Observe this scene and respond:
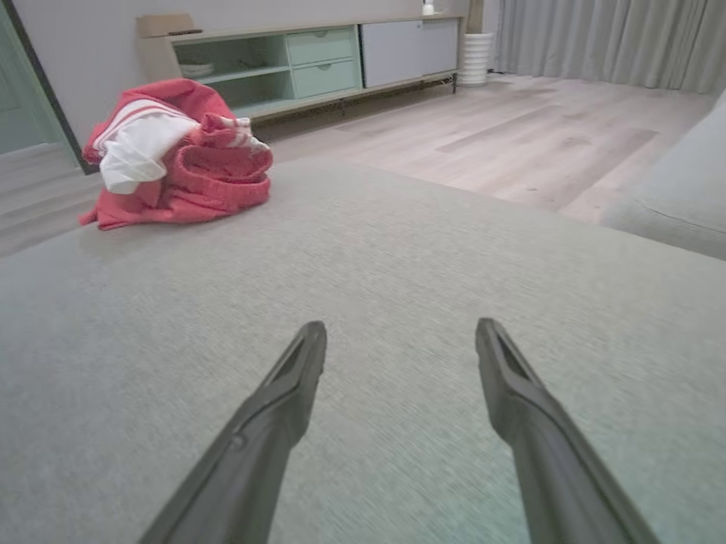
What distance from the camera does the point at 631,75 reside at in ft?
9.060

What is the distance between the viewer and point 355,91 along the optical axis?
2.254 m

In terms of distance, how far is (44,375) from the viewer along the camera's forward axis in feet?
0.758

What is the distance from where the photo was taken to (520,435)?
7.0 centimetres

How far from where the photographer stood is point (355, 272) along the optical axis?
0.864 ft

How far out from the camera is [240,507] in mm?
59

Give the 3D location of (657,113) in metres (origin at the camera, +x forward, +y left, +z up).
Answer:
(2.052, -1.699, 0.923)

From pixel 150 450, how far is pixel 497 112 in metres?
2.516

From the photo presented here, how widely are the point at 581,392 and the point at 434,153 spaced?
167.6 cm

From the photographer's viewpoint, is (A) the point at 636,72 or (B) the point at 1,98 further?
(A) the point at 636,72

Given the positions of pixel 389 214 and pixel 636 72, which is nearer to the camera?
pixel 389 214

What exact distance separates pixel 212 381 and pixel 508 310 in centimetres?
16.8

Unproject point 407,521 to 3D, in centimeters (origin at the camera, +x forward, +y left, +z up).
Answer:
(12.6, -1.6, -9.0)

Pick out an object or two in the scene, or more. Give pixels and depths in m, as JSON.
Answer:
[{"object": "pale sideboard", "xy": [312, 60], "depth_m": 2.023}]

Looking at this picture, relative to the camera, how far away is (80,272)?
32.8 cm

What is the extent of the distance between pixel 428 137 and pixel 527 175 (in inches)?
26.57

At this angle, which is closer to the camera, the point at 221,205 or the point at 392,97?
the point at 221,205

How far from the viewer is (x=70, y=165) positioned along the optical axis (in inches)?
81.84
